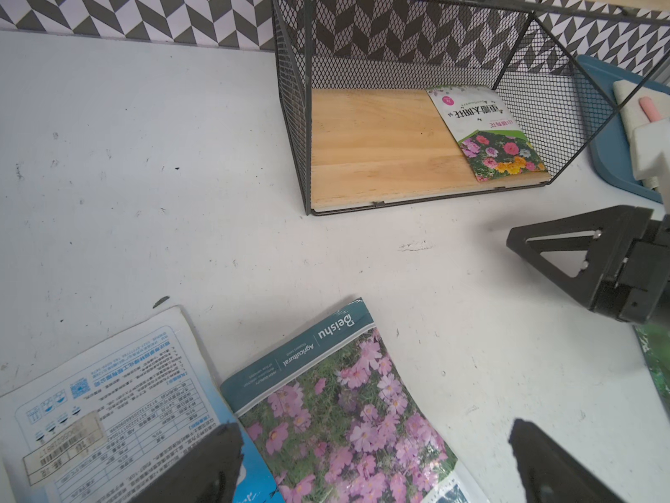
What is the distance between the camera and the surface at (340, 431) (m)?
Looks like 0.176 m.
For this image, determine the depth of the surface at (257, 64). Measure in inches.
Roughly 14.4 in.
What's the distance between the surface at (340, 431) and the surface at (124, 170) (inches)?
Straight line: 10.5 in.
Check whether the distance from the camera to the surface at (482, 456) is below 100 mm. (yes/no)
no
